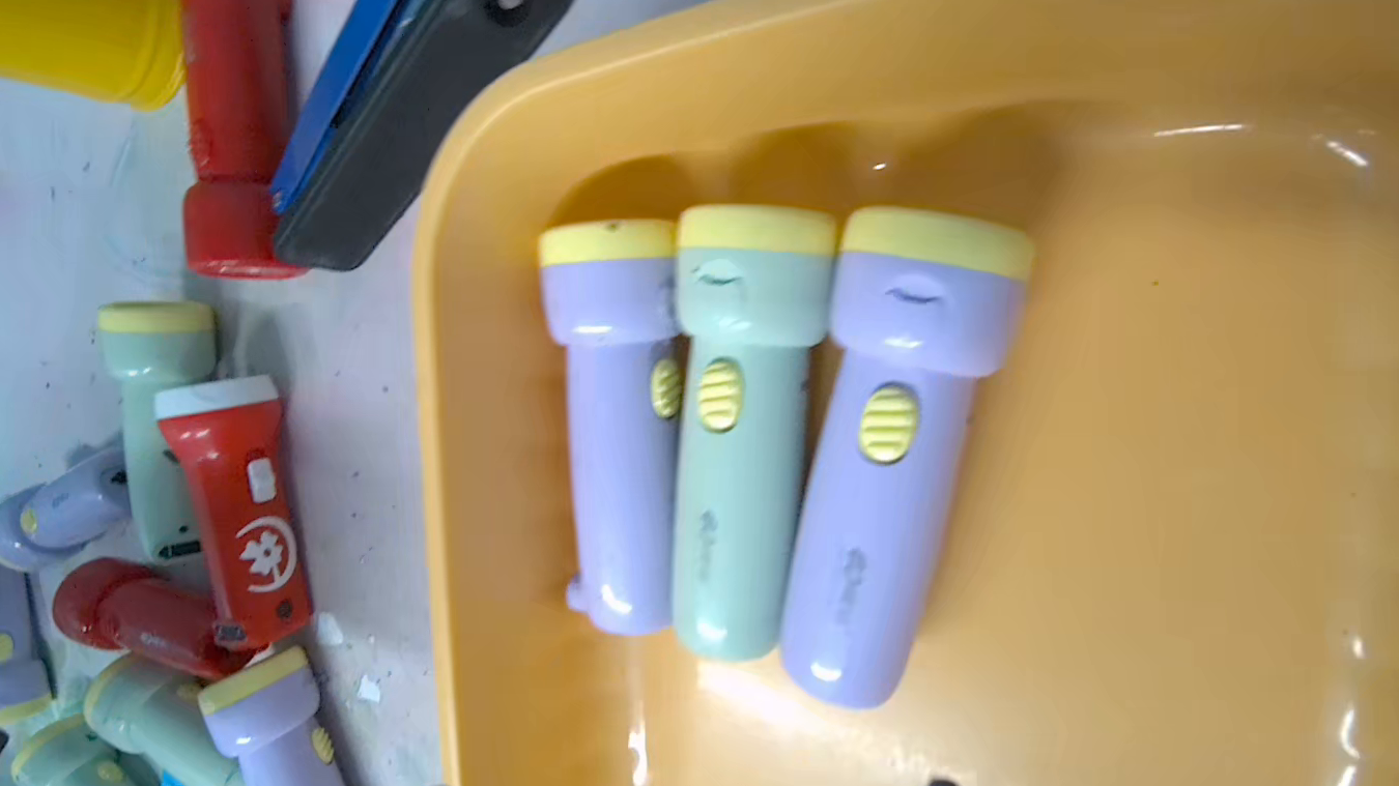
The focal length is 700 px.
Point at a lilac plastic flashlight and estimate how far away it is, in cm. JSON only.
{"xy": [926, 274], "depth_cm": 16.3}
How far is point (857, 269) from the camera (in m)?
0.172
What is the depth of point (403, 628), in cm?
32.8
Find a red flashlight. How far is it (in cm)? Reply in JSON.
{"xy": [222, 416], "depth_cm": 31.3}
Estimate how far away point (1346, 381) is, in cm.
16.1
